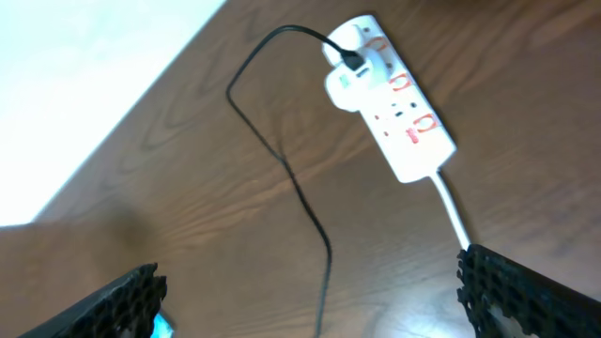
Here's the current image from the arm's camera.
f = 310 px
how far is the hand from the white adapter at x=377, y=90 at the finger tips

That's about 29.1 cm.

